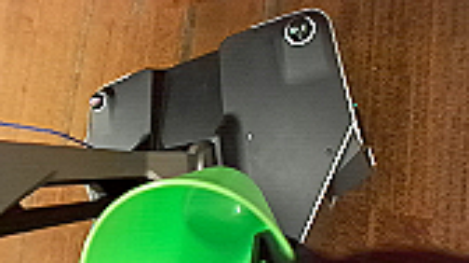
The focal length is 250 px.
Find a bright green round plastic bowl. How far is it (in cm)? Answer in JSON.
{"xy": [188, 219], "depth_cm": 17.9}
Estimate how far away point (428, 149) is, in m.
0.58
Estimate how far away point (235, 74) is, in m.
0.50
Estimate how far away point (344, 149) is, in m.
0.39
